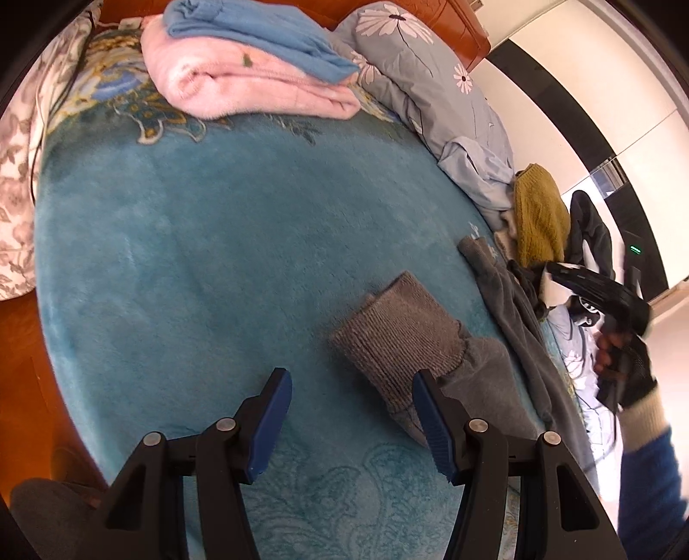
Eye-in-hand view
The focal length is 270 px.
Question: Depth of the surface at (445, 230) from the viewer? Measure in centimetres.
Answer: 33.4 cm

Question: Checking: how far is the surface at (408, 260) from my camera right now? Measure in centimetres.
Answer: 24.0 cm

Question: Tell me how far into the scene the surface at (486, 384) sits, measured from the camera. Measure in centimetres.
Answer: 17.5 cm

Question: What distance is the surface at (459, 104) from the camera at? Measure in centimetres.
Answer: 64.5 cm

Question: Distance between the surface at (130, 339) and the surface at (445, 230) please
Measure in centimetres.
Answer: 35.7 cm

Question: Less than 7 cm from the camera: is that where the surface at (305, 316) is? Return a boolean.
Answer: false

